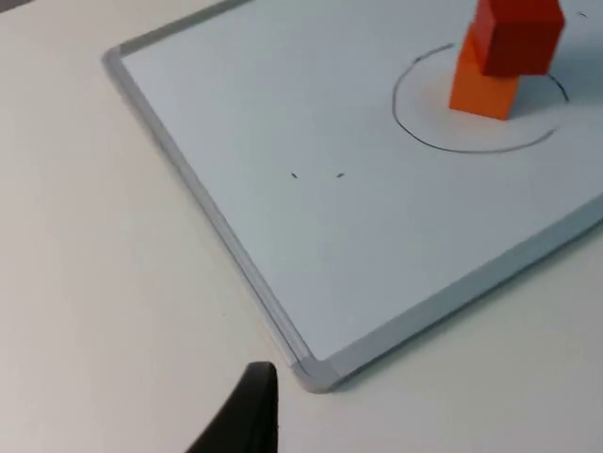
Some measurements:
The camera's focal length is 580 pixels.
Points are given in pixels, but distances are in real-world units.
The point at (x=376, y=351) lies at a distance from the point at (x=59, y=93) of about 39.1cm.
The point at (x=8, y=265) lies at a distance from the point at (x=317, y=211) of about 24.5cm.
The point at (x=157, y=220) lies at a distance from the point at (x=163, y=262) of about 4.1cm.
